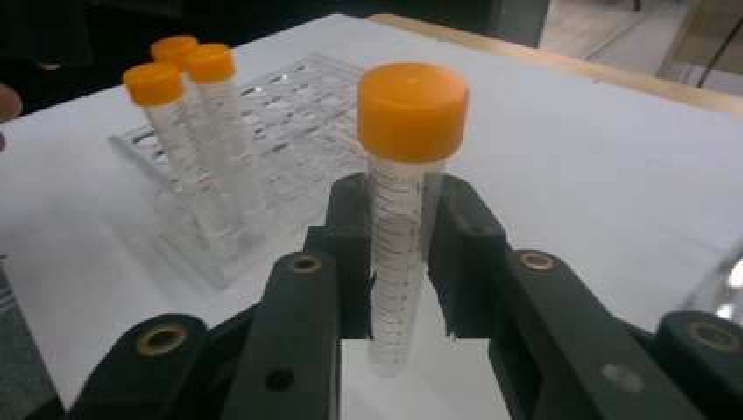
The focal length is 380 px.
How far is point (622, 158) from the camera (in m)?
0.301
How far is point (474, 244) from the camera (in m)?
0.070
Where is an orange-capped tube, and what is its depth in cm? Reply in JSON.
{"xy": [414, 95], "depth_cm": 6.0}
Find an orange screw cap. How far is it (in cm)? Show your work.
Pixel: (207, 60)
Edge pixels: (186, 70), (230, 58)
Span in pixels = sqrt((230 - 186)^2 + (70 - 58)^2) = 46 px
Physical span ≈ 1.9 cm
Distance from the camera = focal length * physical span / span in pixels = 380 * 1.9 / 46 = 15.7 cm
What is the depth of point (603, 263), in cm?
22.6
